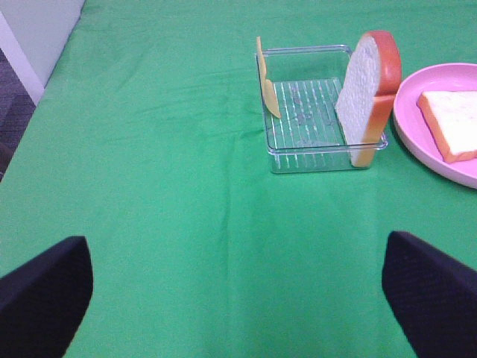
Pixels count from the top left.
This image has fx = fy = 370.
I need the distance between the fingertips and the wooden knife located at [266, 85]. -> about 38.2 cm
